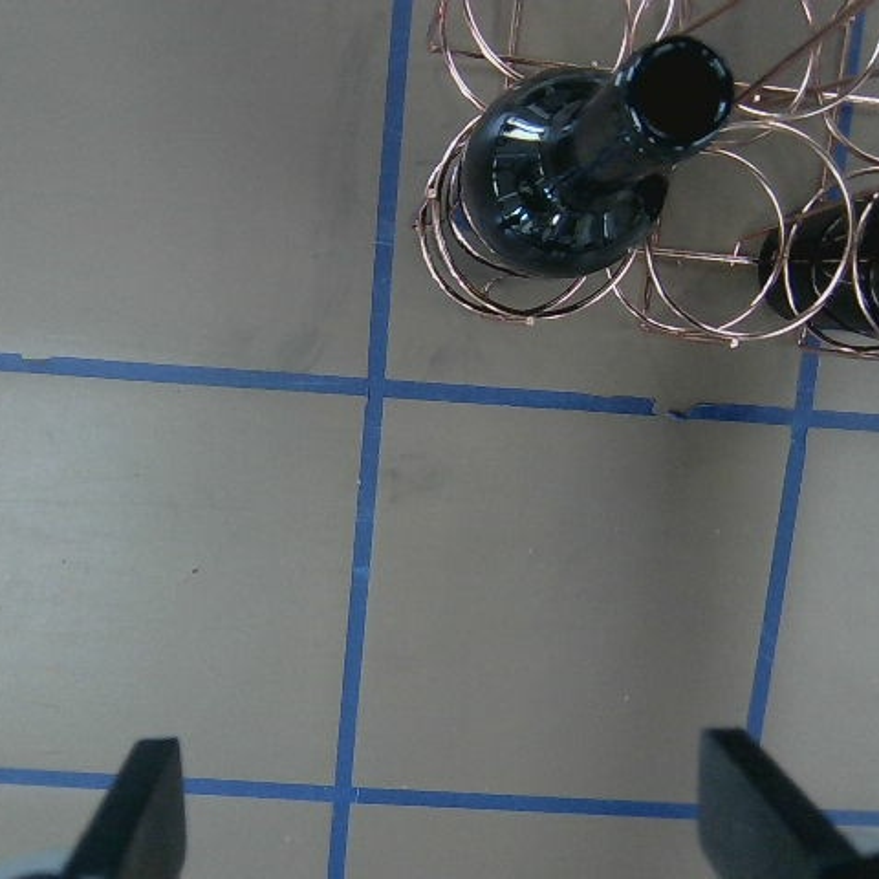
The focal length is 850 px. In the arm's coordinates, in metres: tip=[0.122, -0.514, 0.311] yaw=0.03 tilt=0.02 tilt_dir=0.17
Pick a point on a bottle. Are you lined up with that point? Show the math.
Bottle: at (570, 160)
Spot straight below the gripper: (385, 494)
Gap right in the picture ≈ 0.050 m
Gap up in the picture ≈ 0.132 m
Picture right, in the arm's axes = (cos(yaw), sin(yaw)) = (cos(0.03), sin(0.03)) = (1.000, 0.030)
Picture up, in the arm's axes = (-sin(yaw), cos(yaw)) = (-0.030, 1.000)
Move = gap right × picture right + gap up × picture up = 0.050 × (1.000, 0.030) + 0.132 × (-0.030, 1.000) = (0.046, 0.134) m
Target = tip + move = (0.122, -0.514) + (0.046, 0.134) = (0.168, -0.380) m
Distance to move = √(0.046² + 0.134²) = 0.142 m
Lined up (within 0.02 m)? 0.142 ≥ 0.02, so no
